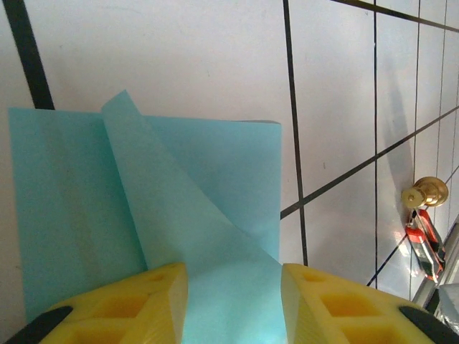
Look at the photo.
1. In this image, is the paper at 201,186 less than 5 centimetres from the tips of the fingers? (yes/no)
yes
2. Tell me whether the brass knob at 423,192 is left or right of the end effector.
right
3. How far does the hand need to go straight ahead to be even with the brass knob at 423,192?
5.9 inches
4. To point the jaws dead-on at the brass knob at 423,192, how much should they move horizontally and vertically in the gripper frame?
right: 6.8 inches; down: 2.2 inches
